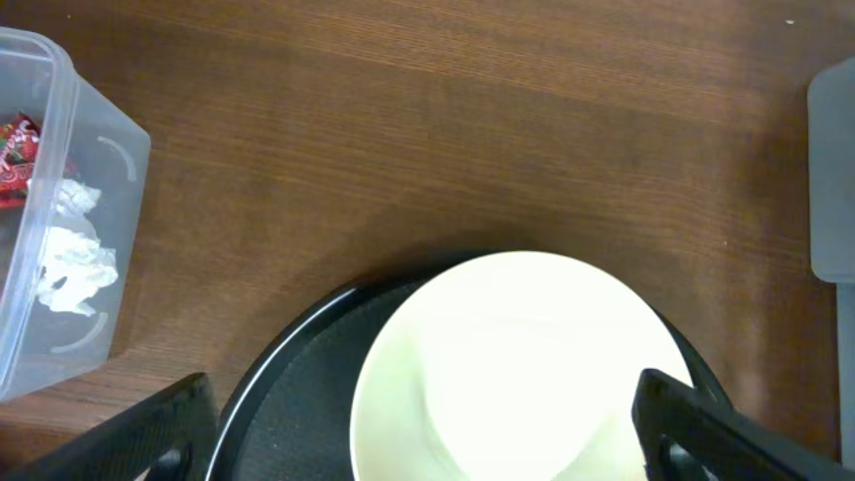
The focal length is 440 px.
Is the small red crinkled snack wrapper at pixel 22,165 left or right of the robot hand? Left.
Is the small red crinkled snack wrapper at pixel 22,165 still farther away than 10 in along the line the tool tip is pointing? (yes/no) No.
